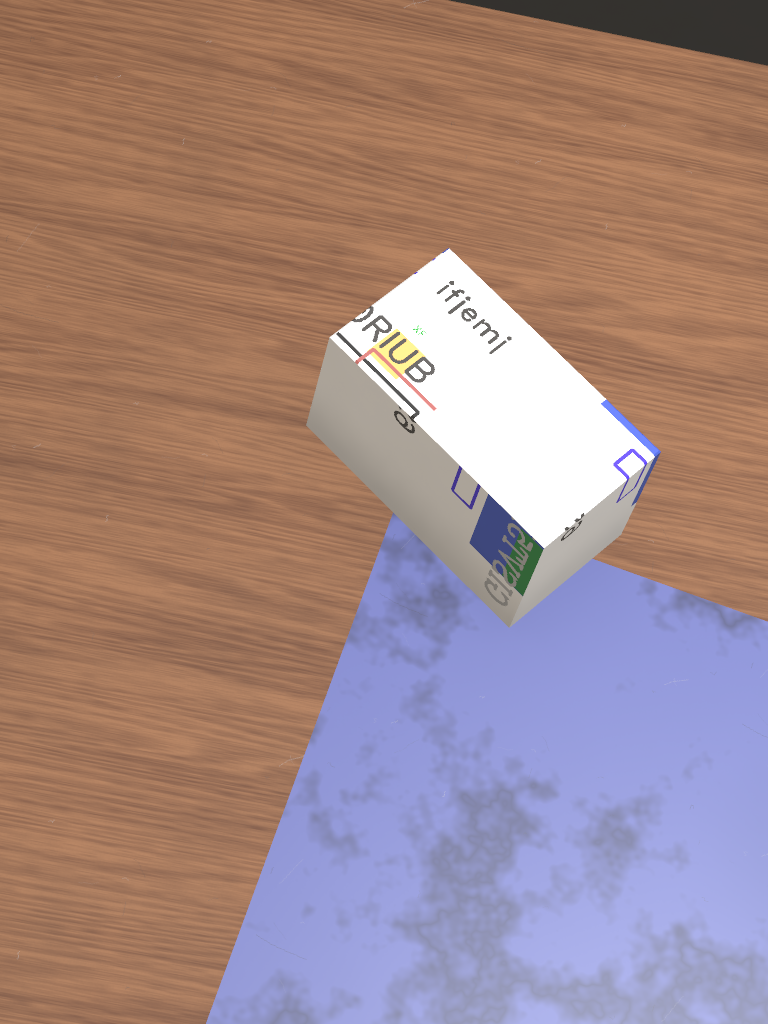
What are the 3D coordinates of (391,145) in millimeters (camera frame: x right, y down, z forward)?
(3, -162, 1347)

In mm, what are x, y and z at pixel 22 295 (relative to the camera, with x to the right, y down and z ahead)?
(-152, -91, 1282)

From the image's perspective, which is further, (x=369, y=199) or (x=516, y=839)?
(x=369, y=199)

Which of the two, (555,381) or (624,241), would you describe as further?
(624,241)

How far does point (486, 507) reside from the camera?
1.196 meters

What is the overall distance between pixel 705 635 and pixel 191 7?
369 millimetres

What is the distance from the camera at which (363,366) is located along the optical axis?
1.205 meters

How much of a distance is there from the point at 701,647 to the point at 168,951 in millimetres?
258

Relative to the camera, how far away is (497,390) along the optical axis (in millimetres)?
1209

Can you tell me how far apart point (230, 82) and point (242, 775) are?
331 millimetres

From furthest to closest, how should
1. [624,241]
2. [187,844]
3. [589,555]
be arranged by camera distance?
[624,241] → [589,555] → [187,844]

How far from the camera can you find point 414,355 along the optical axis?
47.67 inches

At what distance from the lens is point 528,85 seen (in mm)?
1374

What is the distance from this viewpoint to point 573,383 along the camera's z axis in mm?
1216

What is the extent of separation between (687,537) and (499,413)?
0.394ft

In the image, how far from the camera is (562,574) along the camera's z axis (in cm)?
124.3

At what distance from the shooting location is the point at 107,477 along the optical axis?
124.9 cm
